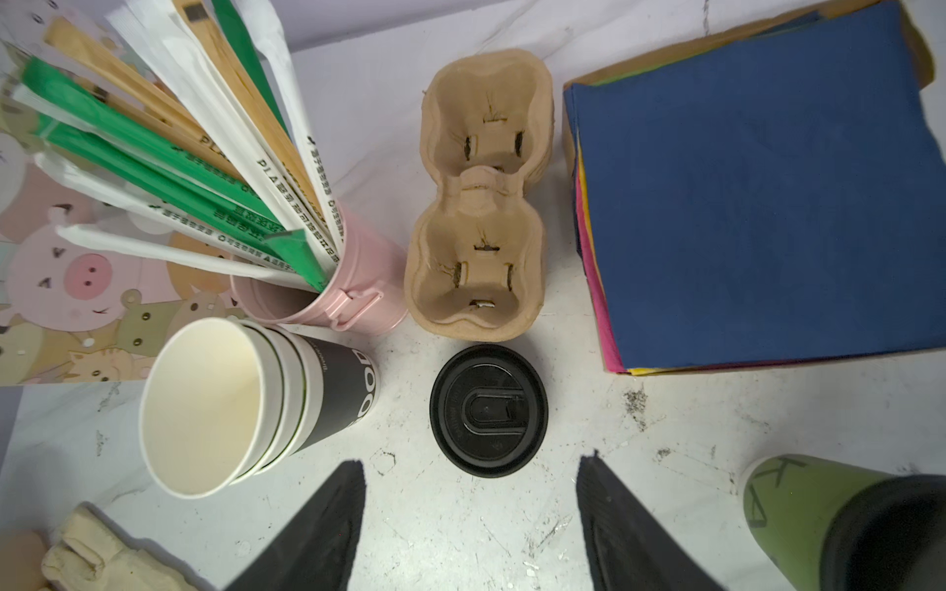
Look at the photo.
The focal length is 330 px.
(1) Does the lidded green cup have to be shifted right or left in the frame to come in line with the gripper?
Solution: left
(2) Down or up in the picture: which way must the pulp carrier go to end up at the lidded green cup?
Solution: down
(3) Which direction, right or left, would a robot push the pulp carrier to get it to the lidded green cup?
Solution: right
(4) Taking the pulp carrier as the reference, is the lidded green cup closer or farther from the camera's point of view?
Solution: closer
